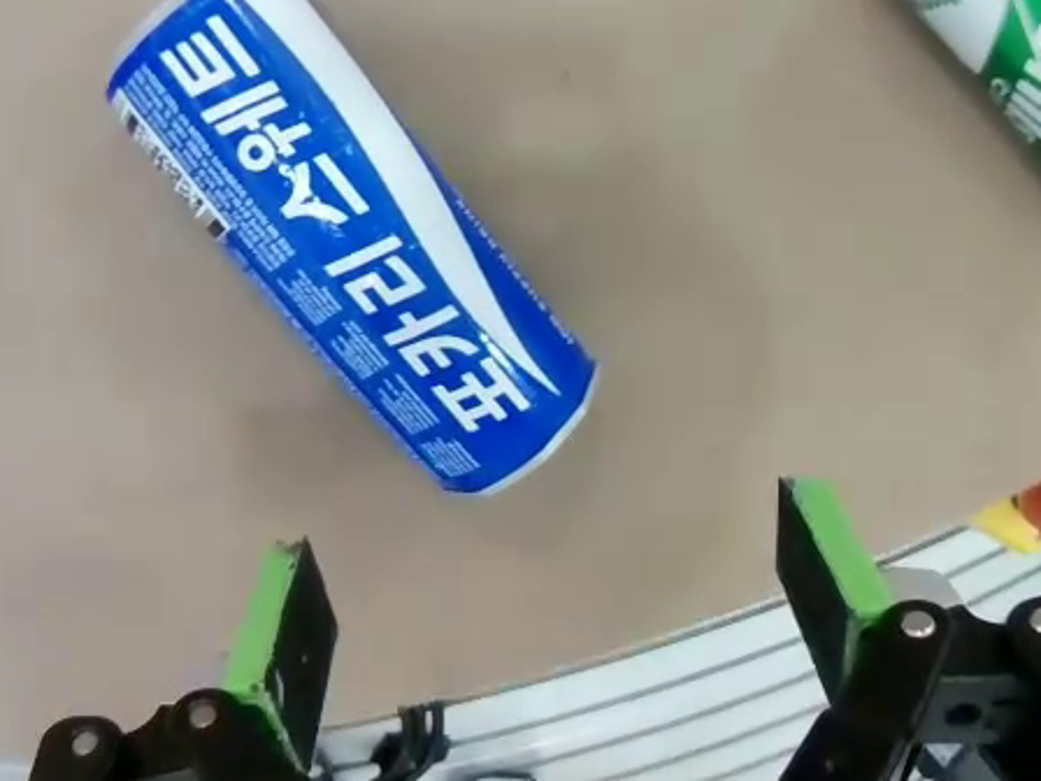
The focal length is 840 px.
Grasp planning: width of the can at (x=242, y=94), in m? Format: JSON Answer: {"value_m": 0.046}
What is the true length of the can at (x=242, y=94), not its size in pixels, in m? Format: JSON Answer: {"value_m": 0.127}
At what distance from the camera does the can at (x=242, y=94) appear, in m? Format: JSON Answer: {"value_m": 0.163}
